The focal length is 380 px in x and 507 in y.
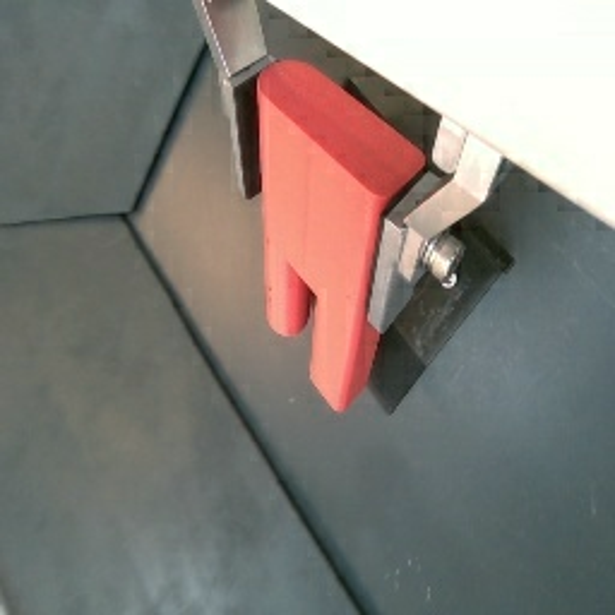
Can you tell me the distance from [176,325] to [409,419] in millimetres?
230

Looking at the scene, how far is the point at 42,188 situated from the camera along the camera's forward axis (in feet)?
1.250

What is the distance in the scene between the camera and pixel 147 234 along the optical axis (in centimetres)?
39.9

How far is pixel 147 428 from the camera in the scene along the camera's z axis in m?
0.335

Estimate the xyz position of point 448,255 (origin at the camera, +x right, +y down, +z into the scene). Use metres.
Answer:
(0.041, -0.011, 0.105)

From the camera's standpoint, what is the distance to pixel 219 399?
13.83 inches

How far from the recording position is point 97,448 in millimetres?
325

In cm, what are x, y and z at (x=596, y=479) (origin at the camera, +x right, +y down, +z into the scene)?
(18.6, 8.1, 23.4)

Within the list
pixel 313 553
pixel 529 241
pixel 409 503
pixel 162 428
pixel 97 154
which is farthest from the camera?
pixel 97 154

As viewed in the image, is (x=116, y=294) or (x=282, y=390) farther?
(x=116, y=294)

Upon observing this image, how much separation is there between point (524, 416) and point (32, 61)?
456mm

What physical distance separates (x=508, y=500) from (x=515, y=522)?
12mm

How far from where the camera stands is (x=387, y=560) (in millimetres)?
300

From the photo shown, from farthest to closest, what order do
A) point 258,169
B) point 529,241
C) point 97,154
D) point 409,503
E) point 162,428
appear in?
point 97,154, point 162,428, point 409,503, point 529,241, point 258,169

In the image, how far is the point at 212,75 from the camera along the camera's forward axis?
0.348m

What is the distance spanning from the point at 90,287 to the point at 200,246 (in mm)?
119

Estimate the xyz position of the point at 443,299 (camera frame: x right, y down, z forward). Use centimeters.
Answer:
(10.0, -0.4, 26.2)

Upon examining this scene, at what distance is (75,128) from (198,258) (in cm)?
15.0

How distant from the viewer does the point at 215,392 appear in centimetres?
35.3

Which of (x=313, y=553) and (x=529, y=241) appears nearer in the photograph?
(x=529, y=241)

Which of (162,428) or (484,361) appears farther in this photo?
(162,428)

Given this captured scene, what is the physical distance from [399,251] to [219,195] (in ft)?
0.902

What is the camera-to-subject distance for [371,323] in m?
0.136
